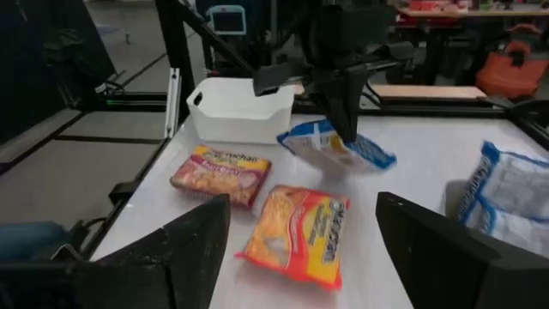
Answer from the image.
In this wrist-cam shot, is the blue-white packet seen at x=337, y=147 on the left or the right side of the fingers? Tell me briefly.
Right!
Would a 0.5 meters advance of the TCP along its approach vector fall short of the blue-white packet seen at x=337, y=147?
no
